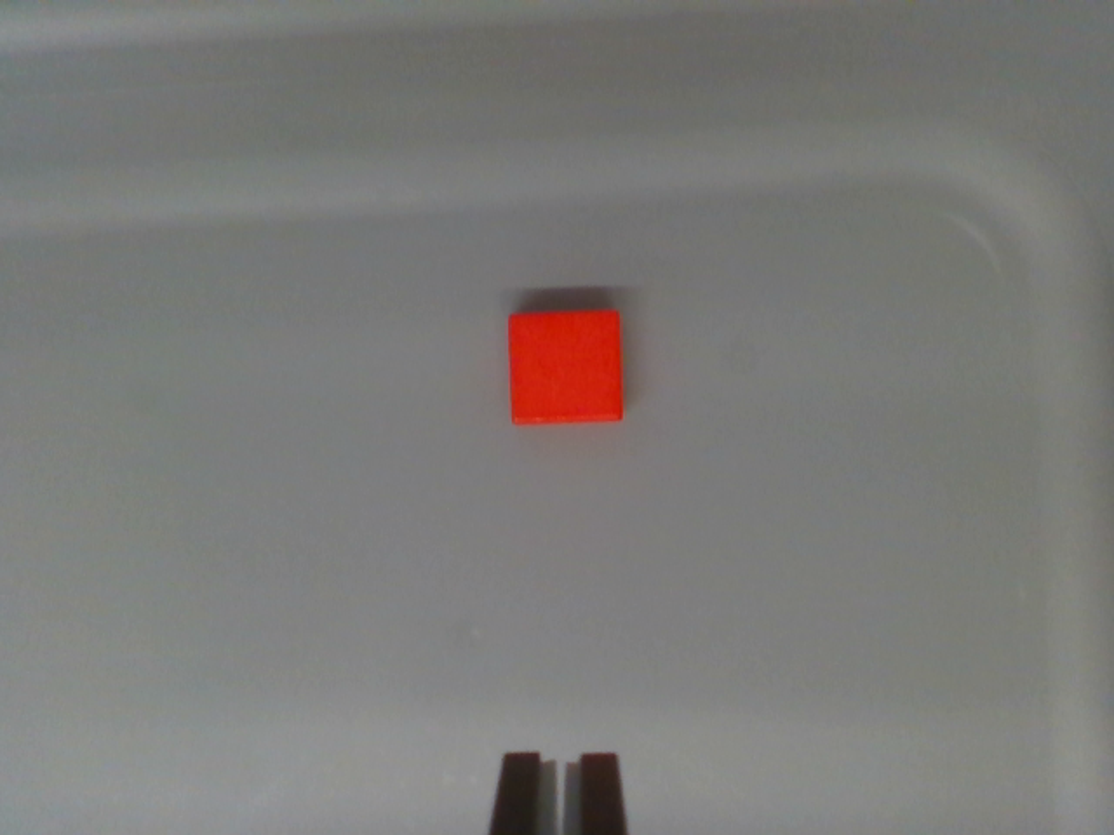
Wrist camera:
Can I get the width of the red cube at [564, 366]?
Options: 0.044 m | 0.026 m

0.044 m

